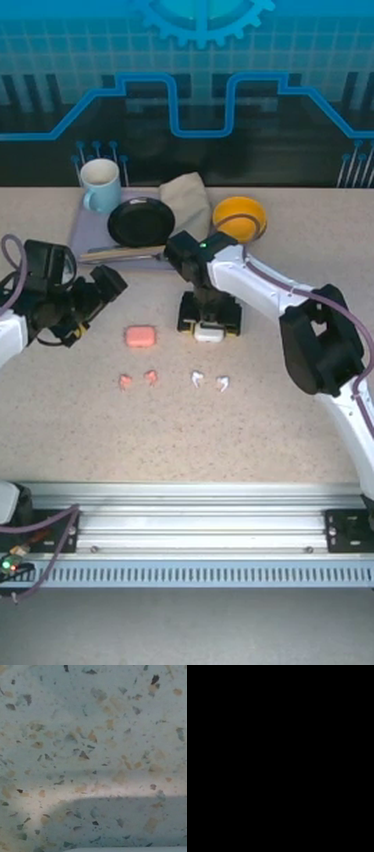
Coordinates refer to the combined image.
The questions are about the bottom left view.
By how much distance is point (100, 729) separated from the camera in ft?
0.246

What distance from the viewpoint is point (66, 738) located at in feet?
0.253

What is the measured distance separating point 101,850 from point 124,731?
0.032 metres

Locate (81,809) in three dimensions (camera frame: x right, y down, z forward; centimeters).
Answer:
(-0.3, 1.4, 8.4)

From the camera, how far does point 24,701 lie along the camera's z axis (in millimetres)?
76

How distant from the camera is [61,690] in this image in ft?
0.240

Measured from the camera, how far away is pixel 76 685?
2.85 inches

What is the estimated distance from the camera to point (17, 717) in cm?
7.7

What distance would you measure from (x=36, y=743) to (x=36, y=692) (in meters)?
0.013

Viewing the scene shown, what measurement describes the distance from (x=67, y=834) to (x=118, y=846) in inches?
0.61

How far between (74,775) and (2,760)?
0.062 feet

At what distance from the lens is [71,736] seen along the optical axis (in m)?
0.077

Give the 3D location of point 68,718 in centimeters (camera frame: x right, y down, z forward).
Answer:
(-0.6, -1.0, 7.5)

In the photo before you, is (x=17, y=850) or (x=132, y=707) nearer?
(x=132, y=707)

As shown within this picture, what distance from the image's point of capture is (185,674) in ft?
0.221
